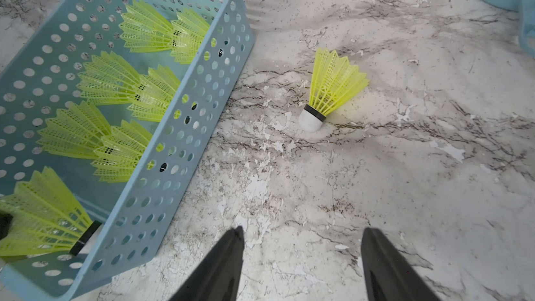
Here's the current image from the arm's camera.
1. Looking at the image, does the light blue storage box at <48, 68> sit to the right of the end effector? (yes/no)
No
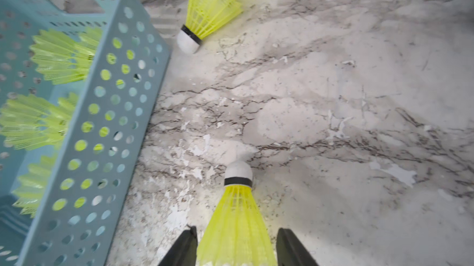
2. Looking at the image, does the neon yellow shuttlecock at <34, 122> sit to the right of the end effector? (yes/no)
No
